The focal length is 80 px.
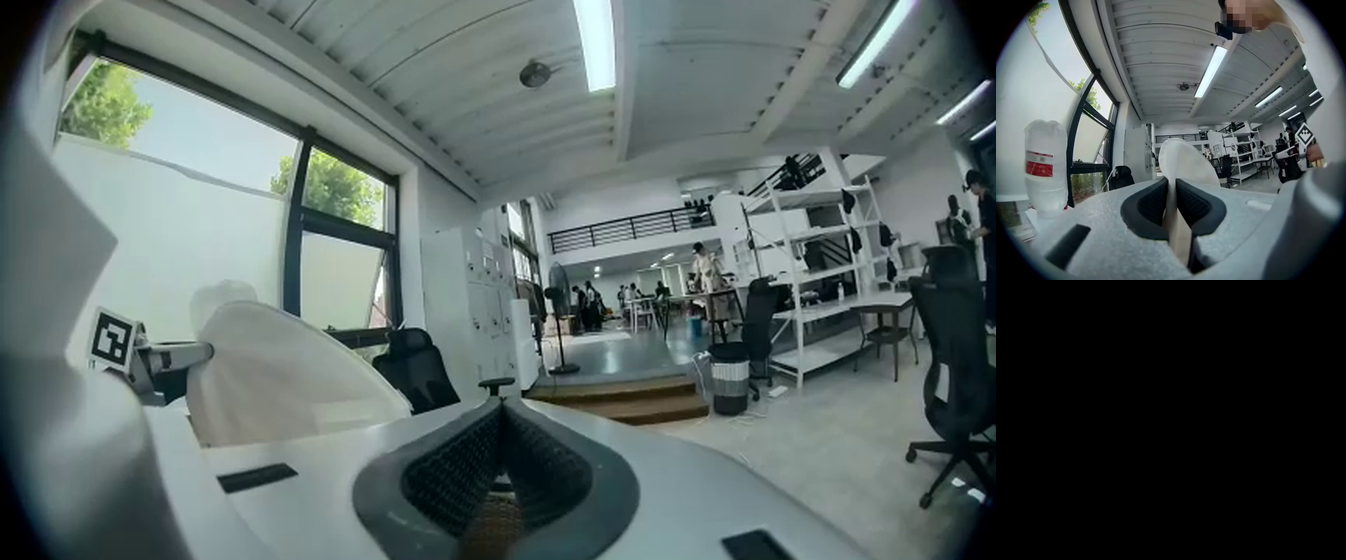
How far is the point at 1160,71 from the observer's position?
146.8cm

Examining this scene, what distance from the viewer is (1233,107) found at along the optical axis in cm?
287.9

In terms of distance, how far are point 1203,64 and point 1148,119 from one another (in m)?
2.490

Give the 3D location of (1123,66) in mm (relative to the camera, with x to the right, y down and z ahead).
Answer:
(-869, -1298, 1103)

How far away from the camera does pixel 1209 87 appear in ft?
5.294

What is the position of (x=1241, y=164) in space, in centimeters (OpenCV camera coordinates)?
(261.8, 100.0, 245.1)

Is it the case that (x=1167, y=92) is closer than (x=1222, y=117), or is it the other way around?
(x=1167, y=92)

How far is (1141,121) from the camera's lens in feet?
9.926

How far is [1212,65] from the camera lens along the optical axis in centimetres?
103.6

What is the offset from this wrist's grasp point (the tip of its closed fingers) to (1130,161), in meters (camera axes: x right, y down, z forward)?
(-0.785, 0.409, 1.352)

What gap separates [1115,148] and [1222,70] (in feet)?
9.593

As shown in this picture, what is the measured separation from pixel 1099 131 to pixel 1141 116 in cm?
178.1

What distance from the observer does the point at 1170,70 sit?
1.434 metres

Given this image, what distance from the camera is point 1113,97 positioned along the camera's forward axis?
5.121 ft

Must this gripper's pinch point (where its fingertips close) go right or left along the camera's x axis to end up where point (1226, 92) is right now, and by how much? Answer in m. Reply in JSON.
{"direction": "right", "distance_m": 1.732}

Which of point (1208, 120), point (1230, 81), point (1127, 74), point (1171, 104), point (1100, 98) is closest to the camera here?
point (1100, 98)

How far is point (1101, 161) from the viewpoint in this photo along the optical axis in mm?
1237

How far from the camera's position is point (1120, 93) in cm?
152.6

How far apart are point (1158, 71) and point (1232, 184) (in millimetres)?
3991

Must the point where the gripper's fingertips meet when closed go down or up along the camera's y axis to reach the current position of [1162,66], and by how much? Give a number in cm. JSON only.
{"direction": "up", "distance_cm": 148.5}

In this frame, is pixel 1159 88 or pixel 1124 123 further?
pixel 1159 88

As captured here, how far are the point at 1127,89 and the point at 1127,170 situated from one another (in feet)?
5.534

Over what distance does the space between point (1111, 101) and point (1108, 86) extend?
0.389 meters

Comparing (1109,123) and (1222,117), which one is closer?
(1109,123)

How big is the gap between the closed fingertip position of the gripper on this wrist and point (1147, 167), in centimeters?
166.4

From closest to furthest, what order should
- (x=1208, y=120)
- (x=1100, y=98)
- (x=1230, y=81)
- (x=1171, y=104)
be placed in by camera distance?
(x=1100, y=98)
(x=1230, y=81)
(x=1171, y=104)
(x=1208, y=120)

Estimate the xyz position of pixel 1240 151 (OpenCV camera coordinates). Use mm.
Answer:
(3551, 700, 3486)
